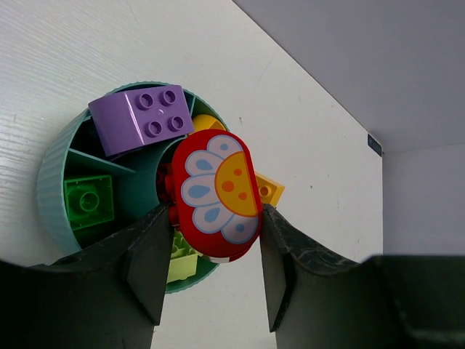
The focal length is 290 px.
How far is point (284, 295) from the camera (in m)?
0.081
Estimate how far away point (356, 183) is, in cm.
66.9
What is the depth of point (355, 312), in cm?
4.4
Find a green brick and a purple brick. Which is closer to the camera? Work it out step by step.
Green brick: pixel (88, 194), depth ≈ 18.5 cm
Purple brick: pixel (133, 119), depth ≈ 15.9 cm
Depths: 15.9 < 18.5
Closer: purple brick
